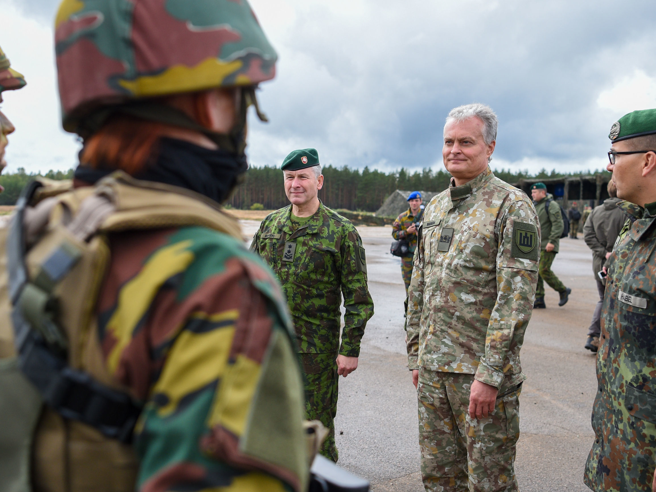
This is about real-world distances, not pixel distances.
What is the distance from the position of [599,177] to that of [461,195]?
34.9 meters

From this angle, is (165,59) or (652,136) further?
(652,136)

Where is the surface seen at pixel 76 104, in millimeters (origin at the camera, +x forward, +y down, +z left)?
(1009, -268, 476)

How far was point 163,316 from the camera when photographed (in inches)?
34.2

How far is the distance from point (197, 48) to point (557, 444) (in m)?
4.47

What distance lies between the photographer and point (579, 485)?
3778 millimetres

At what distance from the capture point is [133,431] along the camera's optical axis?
2.94 ft

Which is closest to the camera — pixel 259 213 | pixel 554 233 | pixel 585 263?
pixel 554 233

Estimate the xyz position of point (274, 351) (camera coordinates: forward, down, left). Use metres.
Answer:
(0.88, 0.17, 0.09)

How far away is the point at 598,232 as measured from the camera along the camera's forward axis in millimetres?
7575

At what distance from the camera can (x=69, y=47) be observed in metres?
1.03

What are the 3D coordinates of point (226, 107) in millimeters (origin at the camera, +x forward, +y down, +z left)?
(1079, -281, 205)

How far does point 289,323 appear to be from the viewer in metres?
0.92

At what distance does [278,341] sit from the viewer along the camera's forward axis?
883 millimetres

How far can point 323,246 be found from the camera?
3913 millimetres

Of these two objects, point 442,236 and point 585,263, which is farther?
point 585,263

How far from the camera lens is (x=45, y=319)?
0.88 meters

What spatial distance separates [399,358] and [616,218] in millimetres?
3433

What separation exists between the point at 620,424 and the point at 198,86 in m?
2.36

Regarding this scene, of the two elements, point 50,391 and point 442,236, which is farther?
point 442,236

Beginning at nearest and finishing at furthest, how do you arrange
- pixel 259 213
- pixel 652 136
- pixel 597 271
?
pixel 652 136
pixel 597 271
pixel 259 213

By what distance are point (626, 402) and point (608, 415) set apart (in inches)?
5.9

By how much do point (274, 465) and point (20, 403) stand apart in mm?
459
